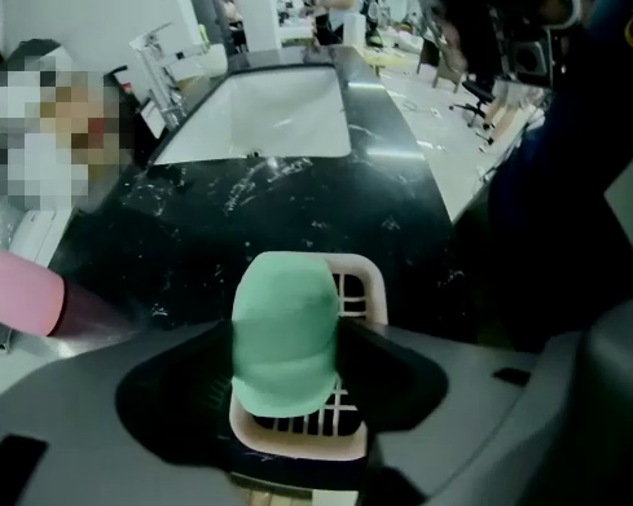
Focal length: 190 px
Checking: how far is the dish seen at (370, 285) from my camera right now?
approx. 12.7 centimeters
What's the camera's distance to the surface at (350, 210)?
approx. 17.3 centimeters
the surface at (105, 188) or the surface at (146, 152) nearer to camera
the surface at (105, 188)
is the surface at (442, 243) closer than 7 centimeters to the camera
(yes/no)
no
